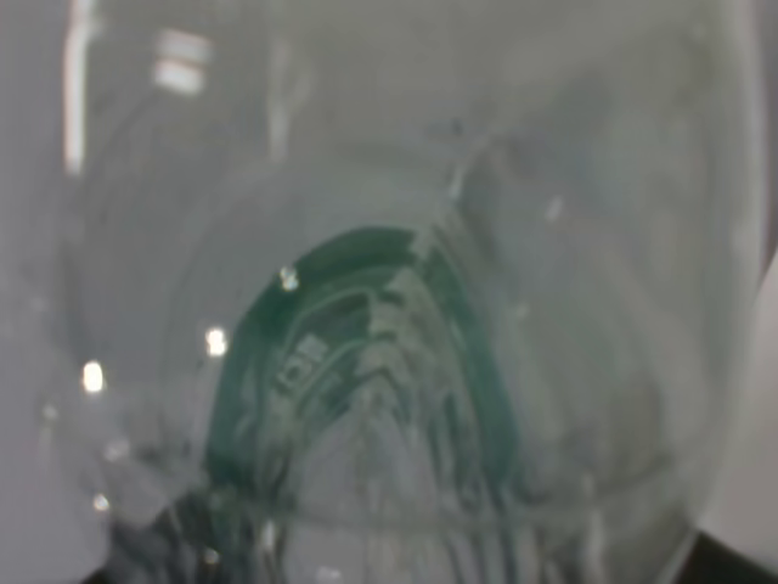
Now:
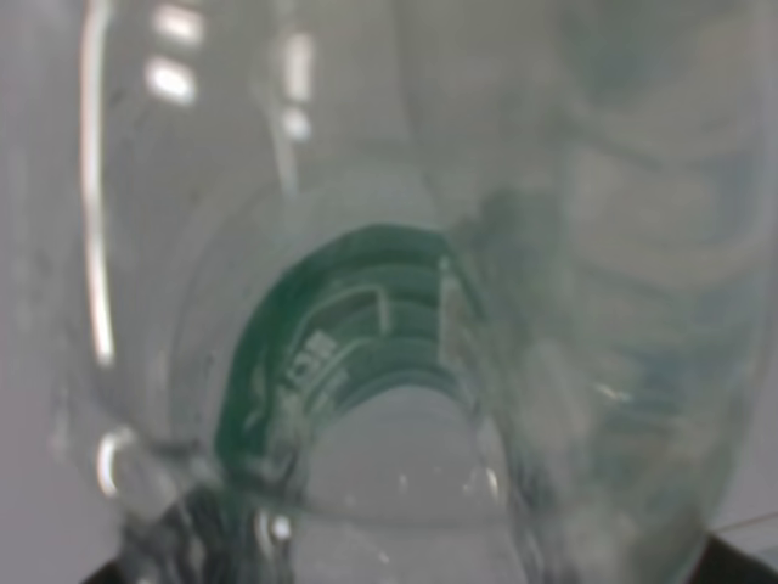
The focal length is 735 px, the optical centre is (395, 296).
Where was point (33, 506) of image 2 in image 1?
out of view
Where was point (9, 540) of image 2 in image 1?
out of view
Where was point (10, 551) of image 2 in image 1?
out of view
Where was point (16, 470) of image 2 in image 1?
out of view
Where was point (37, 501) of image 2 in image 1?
out of view
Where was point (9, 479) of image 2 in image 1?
out of view
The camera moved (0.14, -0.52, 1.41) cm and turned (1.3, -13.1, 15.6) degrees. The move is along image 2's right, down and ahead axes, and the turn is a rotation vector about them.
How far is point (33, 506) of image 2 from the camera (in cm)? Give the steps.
Same point in image 1: out of view, so can't triangulate
Depth by eye ≈ 34.2 cm
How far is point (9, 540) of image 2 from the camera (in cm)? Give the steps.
Same point in image 1: out of view, so can't triangulate
Depth by eye ≈ 34.1 cm
